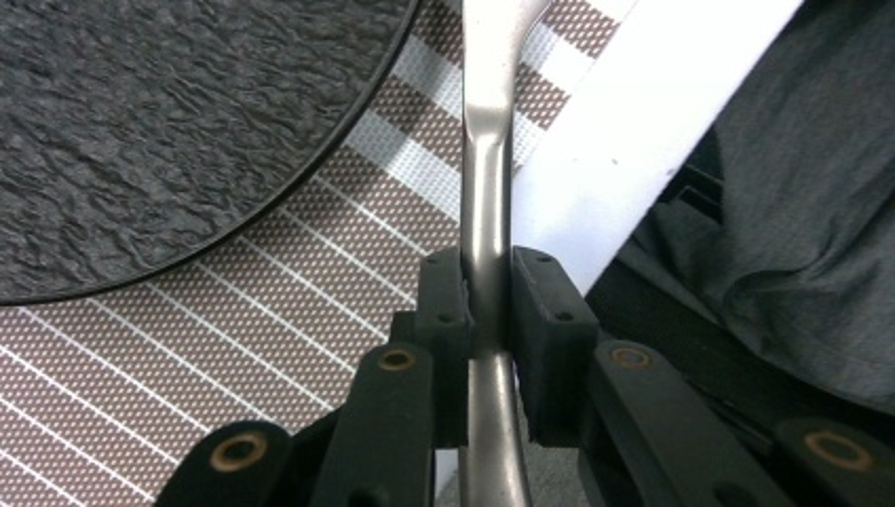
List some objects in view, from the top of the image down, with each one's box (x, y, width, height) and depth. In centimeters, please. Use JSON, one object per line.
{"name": "black round plate", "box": [0, 0, 418, 304], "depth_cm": 10.9}
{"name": "brown woven placemat", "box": [0, 0, 618, 505], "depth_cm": 12.7}

